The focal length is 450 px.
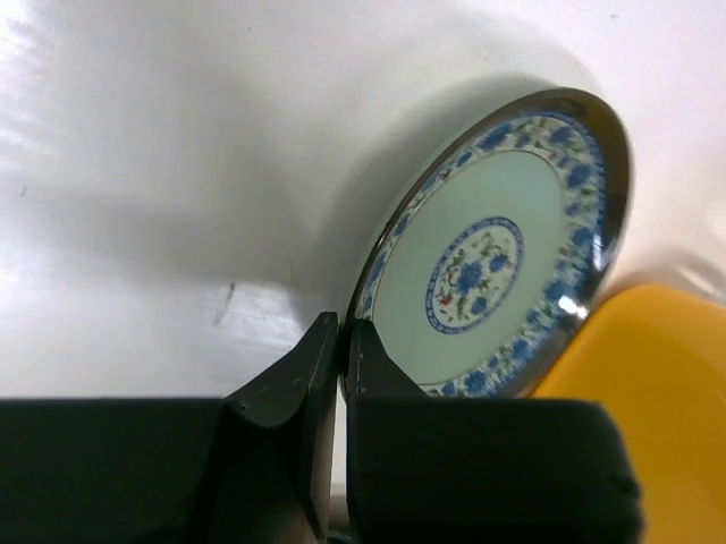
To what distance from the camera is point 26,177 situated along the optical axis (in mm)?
103

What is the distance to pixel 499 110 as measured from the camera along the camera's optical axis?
0.147 metres

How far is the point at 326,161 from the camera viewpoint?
135 millimetres

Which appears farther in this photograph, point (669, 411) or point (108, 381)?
point (669, 411)

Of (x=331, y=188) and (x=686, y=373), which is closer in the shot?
(x=331, y=188)

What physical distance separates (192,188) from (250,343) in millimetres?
59

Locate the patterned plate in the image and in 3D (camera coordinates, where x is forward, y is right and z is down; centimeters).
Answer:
(482, 273), at (19.0, 5.1, -0.1)

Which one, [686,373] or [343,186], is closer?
[343,186]

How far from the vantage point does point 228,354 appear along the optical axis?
153 millimetres

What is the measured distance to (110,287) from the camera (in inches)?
4.90

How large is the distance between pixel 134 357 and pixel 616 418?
21.6cm

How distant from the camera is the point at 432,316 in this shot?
0.186 metres

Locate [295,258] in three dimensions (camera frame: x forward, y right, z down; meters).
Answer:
(0.146, -0.022, -0.006)

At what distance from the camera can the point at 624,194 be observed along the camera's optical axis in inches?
7.72

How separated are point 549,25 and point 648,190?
0.114m

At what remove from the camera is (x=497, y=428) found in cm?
3.2

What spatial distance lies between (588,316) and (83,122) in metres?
0.248

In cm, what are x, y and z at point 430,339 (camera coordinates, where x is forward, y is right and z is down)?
(19.2, 2.9, 2.7)
